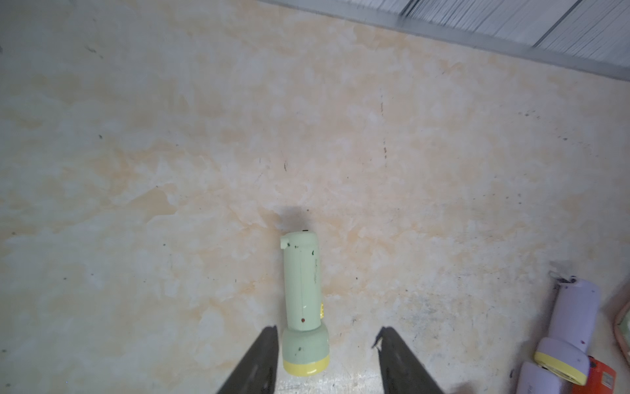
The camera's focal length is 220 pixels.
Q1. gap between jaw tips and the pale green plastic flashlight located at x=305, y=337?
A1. 11.9 cm

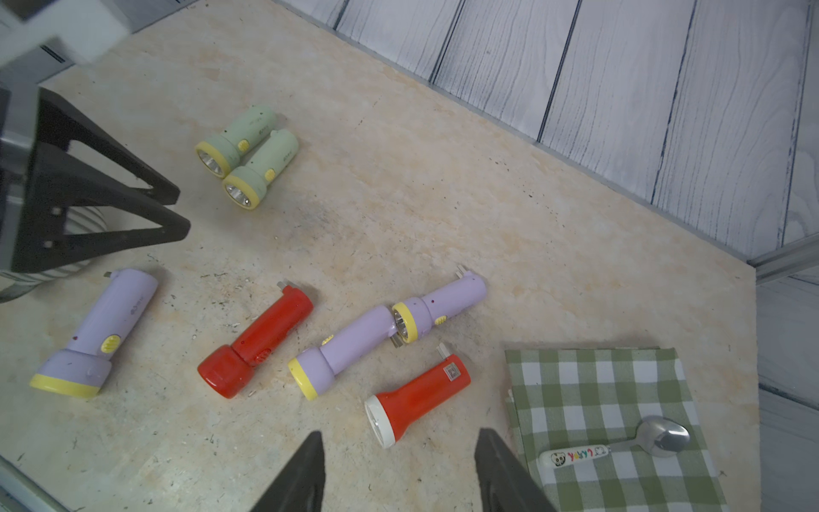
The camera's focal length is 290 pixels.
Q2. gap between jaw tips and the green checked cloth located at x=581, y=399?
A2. 32.5 cm

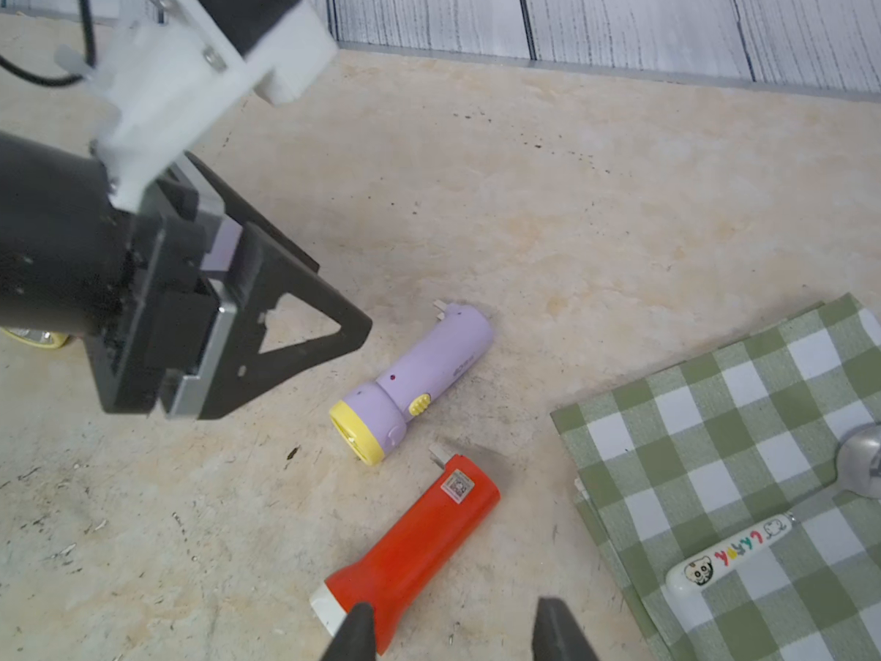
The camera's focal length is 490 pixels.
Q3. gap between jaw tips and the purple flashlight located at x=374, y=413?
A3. 20.8 cm

